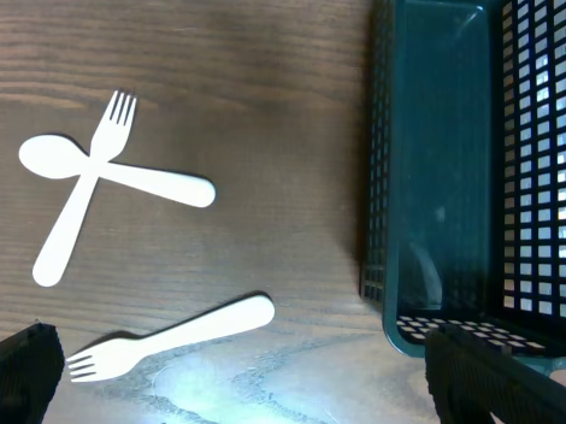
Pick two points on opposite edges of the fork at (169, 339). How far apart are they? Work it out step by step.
Actual span ~ 16.0 cm
Endpoints: (70, 372), (272, 305)
Span in pixels = sqrt((272 - 70)**2 + (372 - 305)**2) = 213 px
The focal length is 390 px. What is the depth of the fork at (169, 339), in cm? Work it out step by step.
Distance = focal length * actual span / span in pixels = 390 * 16.0 / 213 = 29.3 cm
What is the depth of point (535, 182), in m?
0.273
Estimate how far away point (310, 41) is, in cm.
33.2
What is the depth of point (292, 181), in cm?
31.5
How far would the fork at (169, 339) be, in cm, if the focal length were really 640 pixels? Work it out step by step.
Distance = focal length * actual span / span in pixels = 640 * 16.0 / 213 = 48.1 cm
